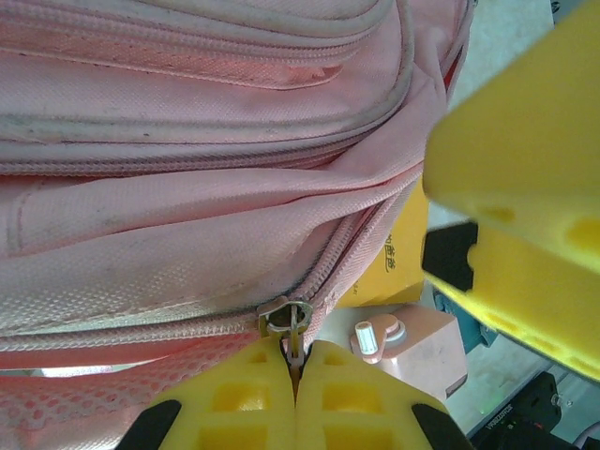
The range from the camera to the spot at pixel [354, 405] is 2.9 in.
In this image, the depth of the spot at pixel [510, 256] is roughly 4.1 in.
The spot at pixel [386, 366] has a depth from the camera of 10.6 in.
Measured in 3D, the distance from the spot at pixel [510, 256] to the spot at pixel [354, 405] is 2.6 in.
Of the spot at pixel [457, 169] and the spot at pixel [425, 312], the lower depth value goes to the spot at pixel [457, 169].
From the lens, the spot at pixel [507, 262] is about 4.1 in away.
